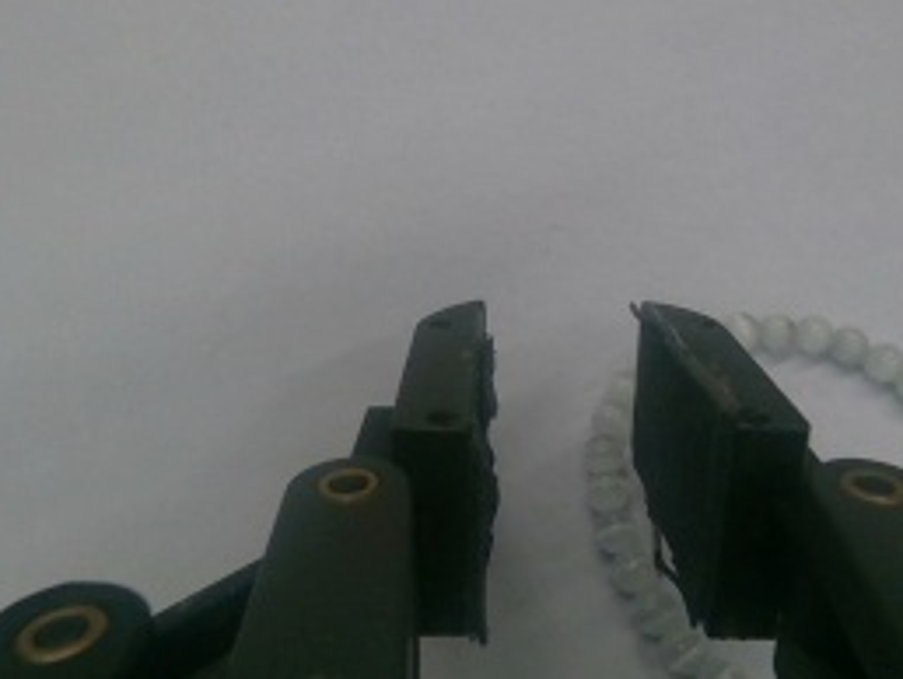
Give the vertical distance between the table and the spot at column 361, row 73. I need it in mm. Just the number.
0
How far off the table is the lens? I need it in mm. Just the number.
107
